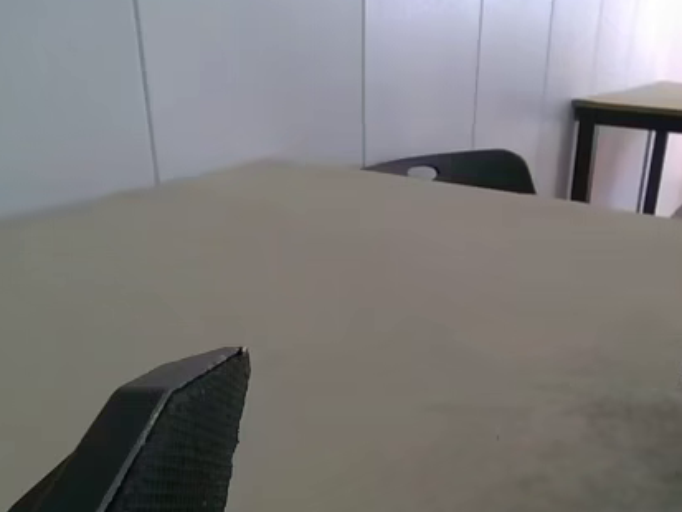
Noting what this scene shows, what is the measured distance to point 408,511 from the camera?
0.238m

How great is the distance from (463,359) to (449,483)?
109 millimetres

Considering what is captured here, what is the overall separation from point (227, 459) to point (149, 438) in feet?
0.089

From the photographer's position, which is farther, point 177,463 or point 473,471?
point 473,471

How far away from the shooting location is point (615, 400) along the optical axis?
305 millimetres

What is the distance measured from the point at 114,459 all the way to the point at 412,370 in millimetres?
282

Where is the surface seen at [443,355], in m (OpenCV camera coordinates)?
(0.057, 0.056, 0.357)

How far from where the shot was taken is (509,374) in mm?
333

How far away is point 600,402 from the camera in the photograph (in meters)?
0.303

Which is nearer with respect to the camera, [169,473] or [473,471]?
[169,473]

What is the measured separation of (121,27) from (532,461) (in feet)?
2.218

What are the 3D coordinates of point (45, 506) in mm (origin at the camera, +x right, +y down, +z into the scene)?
(-29, 25, 65)

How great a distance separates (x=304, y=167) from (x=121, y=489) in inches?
32.61

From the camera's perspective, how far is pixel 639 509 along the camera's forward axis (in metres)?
0.233

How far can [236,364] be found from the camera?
102 mm

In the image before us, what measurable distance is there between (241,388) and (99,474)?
0.126 feet

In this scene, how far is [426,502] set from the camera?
241mm

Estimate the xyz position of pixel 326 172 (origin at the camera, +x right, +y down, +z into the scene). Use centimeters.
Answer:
(-1.7, -10.5, 85.3)

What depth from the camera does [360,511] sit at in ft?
0.782

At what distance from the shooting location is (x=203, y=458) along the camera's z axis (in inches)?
3.41
